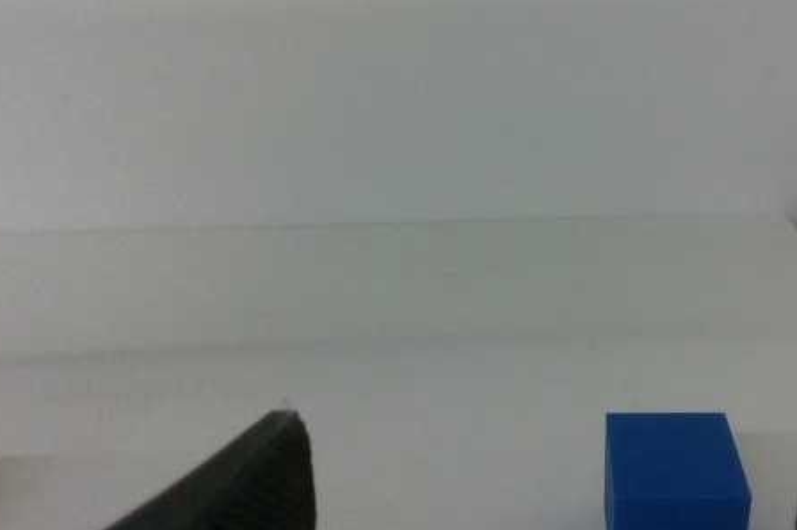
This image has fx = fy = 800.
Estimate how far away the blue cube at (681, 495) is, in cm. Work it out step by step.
Physical size ≈ 5.3 cm
Endpoints: (605, 495), (751, 495)
Apparent size = 751 - 605 = 146 px
Depth = focal length × physical size / apparent size = 800 × 5.3 / 146 = 29.0 cm
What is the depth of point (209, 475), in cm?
9.5
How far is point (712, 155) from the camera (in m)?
0.624
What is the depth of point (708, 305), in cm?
52.3
